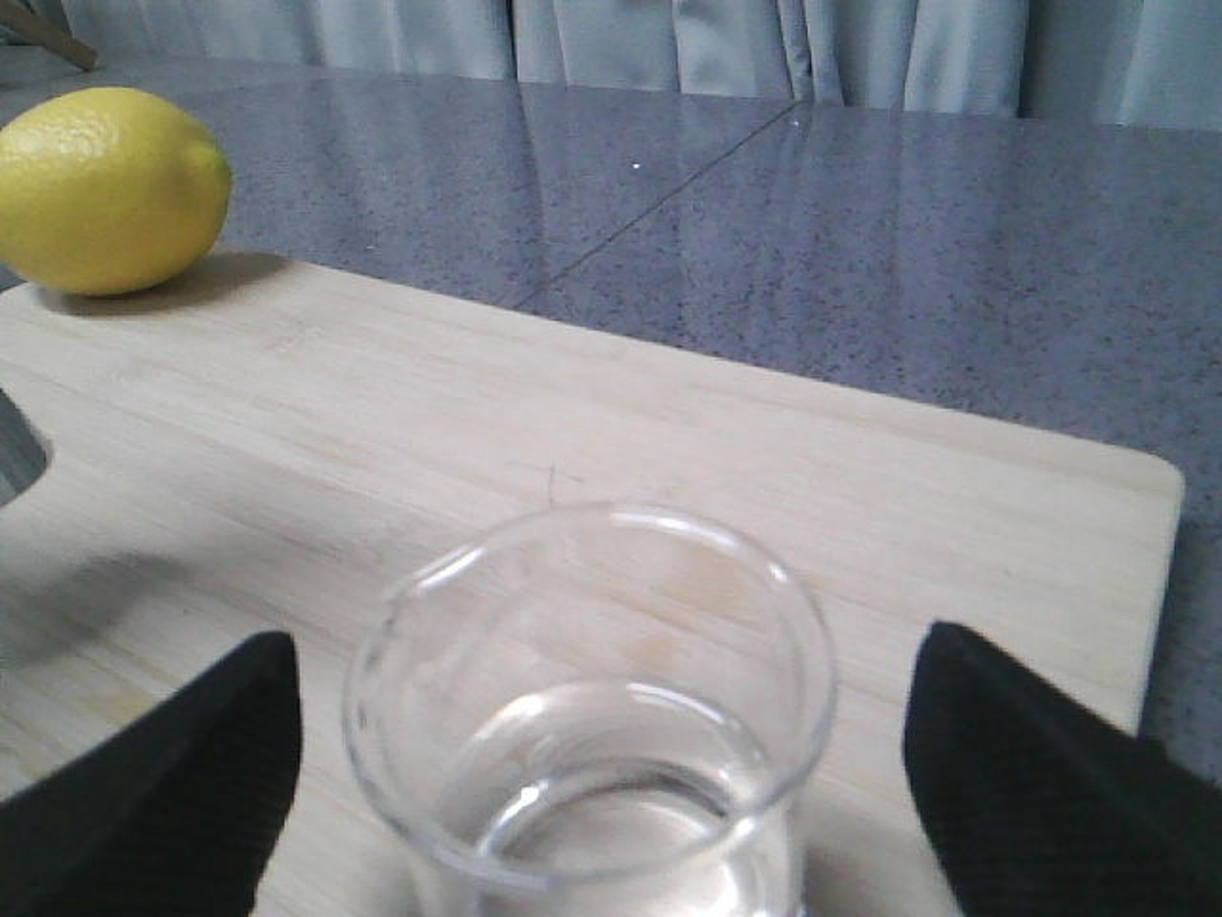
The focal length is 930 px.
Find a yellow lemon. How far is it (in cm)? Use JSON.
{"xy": [117, 180], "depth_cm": 29.2}
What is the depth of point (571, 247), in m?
0.39
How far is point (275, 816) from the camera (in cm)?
10.6
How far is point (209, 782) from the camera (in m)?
0.09
